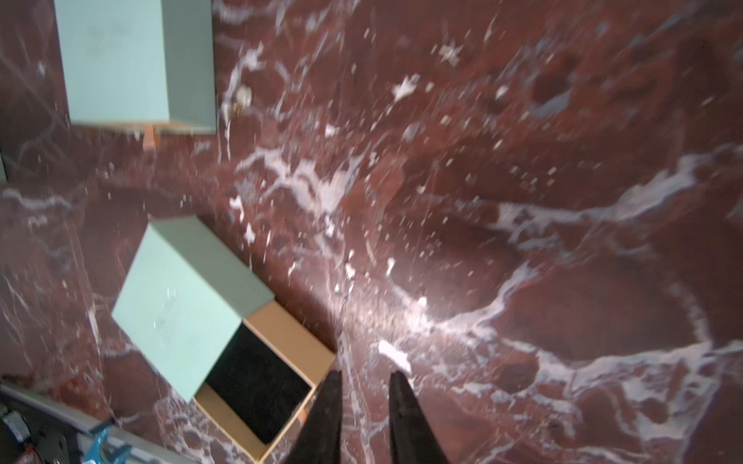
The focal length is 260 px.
I need the offset from my fingertips to the earrings at (243, 96) along my own left/right, up/down and forward/back axes. 3.3 inches left, 3.4 inches up and 5.3 inches forward, relative to the hand.
